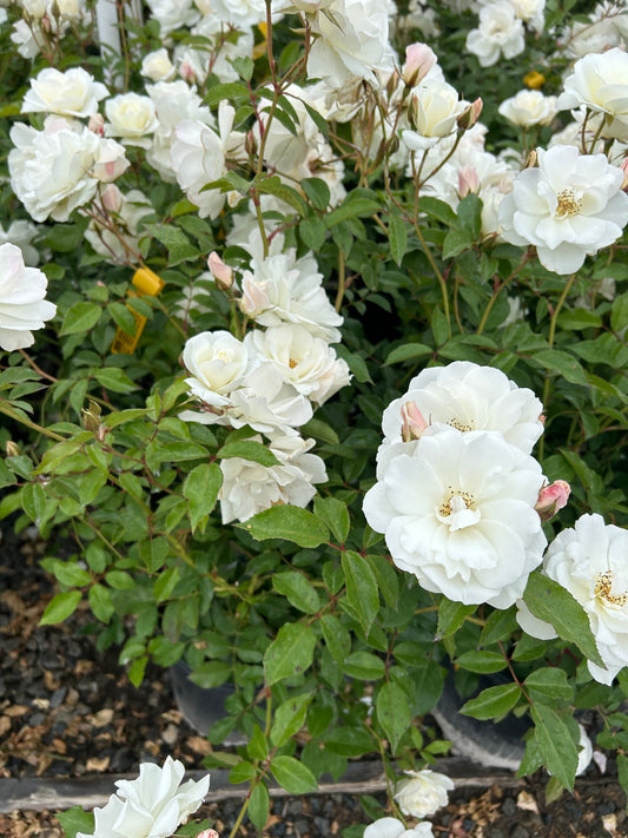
[request] Tell me the distance from the viewpoint to the white rose bloom near (461,515). I need it in millimetres. Use a full sentence.
[reply] From the viewpoint of this photo, the white rose bloom near (461,515) is 456 mm away.
[request] the white rose bloom near (461,515), width
I need it in millimetres. Use a full sentence.
[reply] The width of the white rose bloom near (461,515) is 74 mm.
[request] How much is the distance from the white flower cluster near (270,380) to the yellow plant tag near (143,289), in millimetres? Use a full sentence.
[reply] The segment joining the white flower cluster near (270,380) and the yellow plant tag near (143,289) has a length of 154 mm.
[request] What is the distance between the green leaf near (561,613) and the white rose bloom near (461,515), measured point to point, in millimetres? Use a full sentence.
[reply] The distance of the green leaf near (561,613) from the white rose bloom near (461,515) is about 63 mm.
[request] Give me the longest visible dimension of the green leaf near (561,613). I need it in millimetres. Use a full sentence.
[reply] From one end to the other, the green leaf near (561,613) is roughly 50 mm.
[request] I'm about to grab the white flower cluster near (270,380). How wide is it, in millimetres? Use a full sentence.
[reply] The physical width of the white flower cluster near (270,380) comes out to 81 mm.
[request] Looking at this photo, is the green leaf near (561,613) or the yellow plant tag near (143,289) farther from where the picture was taken? Use a full sentence.
[reply] Comparing the yellow plant tag near (143,289) and the green leaf near (561,613), the more distant object is the yellow plant tag.
